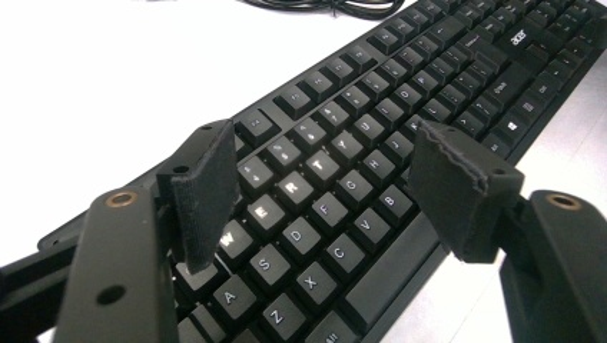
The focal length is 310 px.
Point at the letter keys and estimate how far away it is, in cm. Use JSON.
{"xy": [315, 207], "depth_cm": 14.7}
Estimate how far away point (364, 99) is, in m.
0.181
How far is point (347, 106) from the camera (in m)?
0.180
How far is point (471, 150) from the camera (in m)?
0.086
